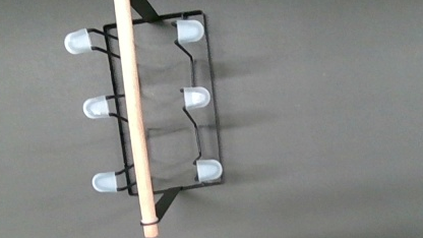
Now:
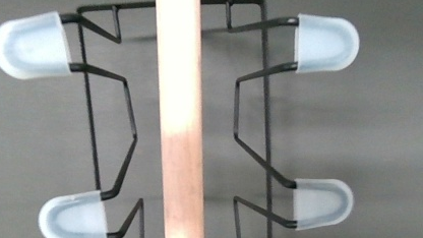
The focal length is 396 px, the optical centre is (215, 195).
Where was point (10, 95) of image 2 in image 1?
[62, 67]
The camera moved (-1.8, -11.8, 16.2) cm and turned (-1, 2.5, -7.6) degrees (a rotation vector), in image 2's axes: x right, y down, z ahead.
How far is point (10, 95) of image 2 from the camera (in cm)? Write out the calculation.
Same point in image 1: (62, 67)
Lens distortion: small
With the camera's turn undone = (62, 67) rotated by (1, -2.5, 7.6) degrees = (60, 36)
Parallax in y = 36 - 95 = -59 px
Pixels from centre = 36 - 195 = -159 px
Depth = (focal length · move down - pixels from centre · move ahead) / parallax = (396 · (-11.8) - (-159) · 16.2) / (-59) = (-4672.8 - (-2575.8)) / (-59) = -2097 / (-59) = 35.5 cm
